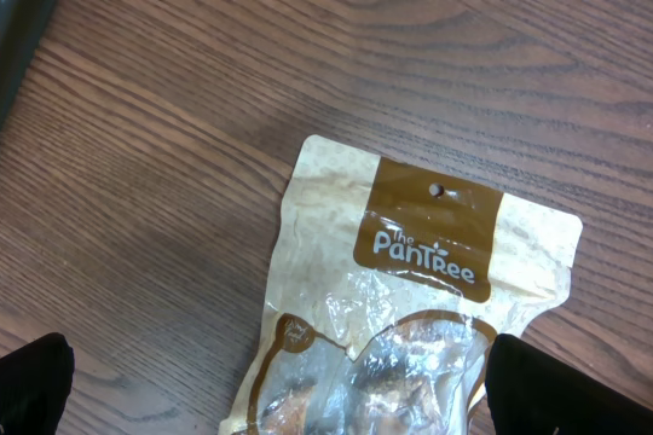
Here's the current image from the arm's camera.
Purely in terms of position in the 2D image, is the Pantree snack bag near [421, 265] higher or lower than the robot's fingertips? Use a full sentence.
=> In the 2D image, the Pantree snack bag near [421, 265] appears higher than the robot's fingertips.
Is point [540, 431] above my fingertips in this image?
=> No.
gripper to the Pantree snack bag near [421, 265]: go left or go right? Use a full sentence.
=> To bring the tool in line with the Pantree snack bag near [421, 265], nudge it right.
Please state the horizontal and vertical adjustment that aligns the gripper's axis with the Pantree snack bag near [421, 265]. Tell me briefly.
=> Go 7.5 centimetres to the right and 3.5 centimetres down.
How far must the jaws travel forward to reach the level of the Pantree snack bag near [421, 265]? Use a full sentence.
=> The forward distance from the fingertips along the approach axis to the Pantree snack bag near [421, 265] is 9.5 centimetres.
